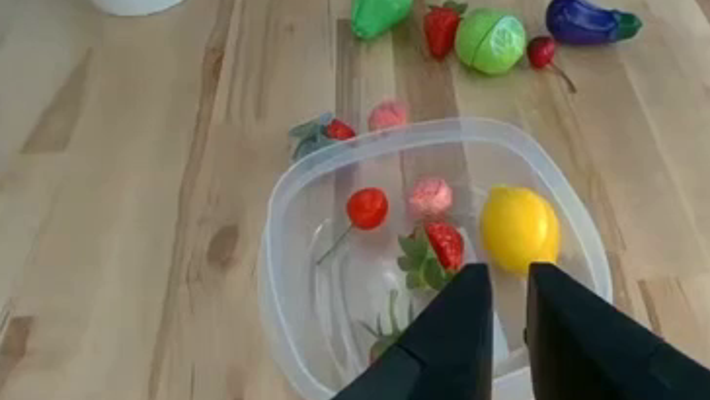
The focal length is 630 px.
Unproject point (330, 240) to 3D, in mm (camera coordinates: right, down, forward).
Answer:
(-13, 25, 396)

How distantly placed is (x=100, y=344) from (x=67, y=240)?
0.086 metres

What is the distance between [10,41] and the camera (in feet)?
1.905

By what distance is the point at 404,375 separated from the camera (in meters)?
0.067

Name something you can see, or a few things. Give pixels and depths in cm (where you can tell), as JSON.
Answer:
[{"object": "clear tupperware", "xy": [291, 200]}, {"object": "lemon", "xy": [521, 225], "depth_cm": 34.0}, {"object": "strawberry", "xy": [441, 30], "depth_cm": 48.2}]

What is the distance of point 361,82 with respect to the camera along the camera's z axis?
50.1 centimetres

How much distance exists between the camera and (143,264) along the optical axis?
411 millimetres

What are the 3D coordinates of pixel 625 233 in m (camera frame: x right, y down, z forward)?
(0.172, 0.021, 0.381)

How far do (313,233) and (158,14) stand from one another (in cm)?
30.3

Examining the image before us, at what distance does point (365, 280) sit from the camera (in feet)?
1.232

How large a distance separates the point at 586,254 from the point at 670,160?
0.114m

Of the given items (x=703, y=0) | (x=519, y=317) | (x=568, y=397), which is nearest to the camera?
(x=568, y=397)

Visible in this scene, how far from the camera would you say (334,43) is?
536 millimetres

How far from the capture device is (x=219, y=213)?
1.413ft

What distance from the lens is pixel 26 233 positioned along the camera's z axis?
1.437 ft

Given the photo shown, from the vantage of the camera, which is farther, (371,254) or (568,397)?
(371,254)

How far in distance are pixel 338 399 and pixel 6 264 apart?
417mm

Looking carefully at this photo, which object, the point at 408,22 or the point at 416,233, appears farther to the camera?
the point at 408,22
